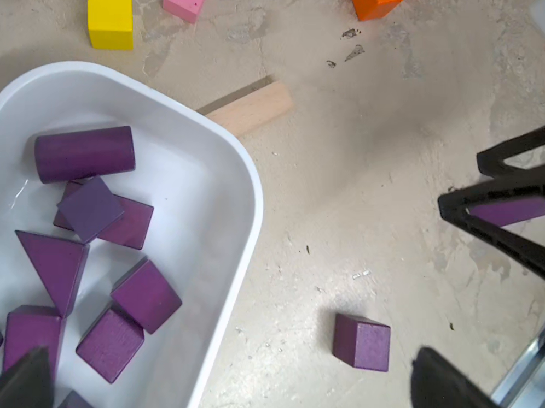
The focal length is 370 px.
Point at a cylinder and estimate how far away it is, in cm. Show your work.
Pixel: (77, 155)
Edges: (35, 160), (133, 148)
Size in the image = sqrt((133 - 35)^2 + (160 - 148)^2) = 99 px
True size: about 5.9 cm
Depth = focal length * true size / size in the image = 370 * 5.9 / 99 = 22.1 cm
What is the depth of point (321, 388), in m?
0.272
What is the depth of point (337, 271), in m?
0.292
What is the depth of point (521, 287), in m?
0.332
